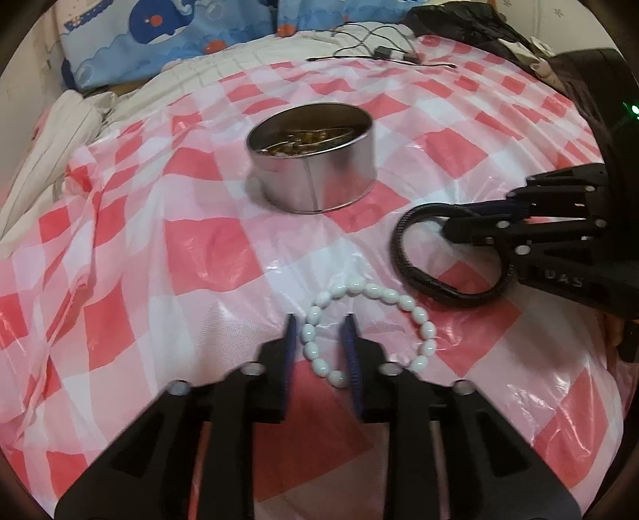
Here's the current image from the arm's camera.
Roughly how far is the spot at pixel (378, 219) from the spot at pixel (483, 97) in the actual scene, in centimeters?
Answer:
Looks like 30.9 centimeters.
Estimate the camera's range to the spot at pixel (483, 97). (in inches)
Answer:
Roughly 9.5 inches from the viewpoint.
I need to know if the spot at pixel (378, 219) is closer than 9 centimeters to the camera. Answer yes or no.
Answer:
No.
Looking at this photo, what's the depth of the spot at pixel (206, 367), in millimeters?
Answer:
It's about 102 millimeters away.
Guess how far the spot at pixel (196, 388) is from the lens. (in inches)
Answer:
Maybe 2.8 inches.
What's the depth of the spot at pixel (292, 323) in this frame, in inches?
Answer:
Approximately 4.4 inches.
